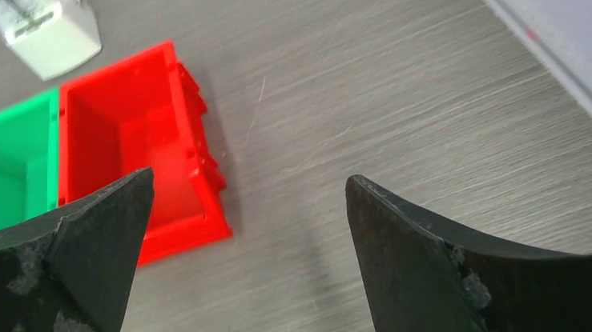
Check: the bright green plastic bin located at (3, 174) lies to the left of the end effector?
Options: Yes | No
=> Yes
How far is the red bin located at (133, 106) from the end of the gripper fingers?
Options: 425 mm | 688 mm | 262 mm | 1114 mm
=> 262 mm
The bright green plastic bin located at (3, 174): how far in front of the fingers, along the direction the hand points?
Options: 124 mm | 243 mm
=> 124 mm
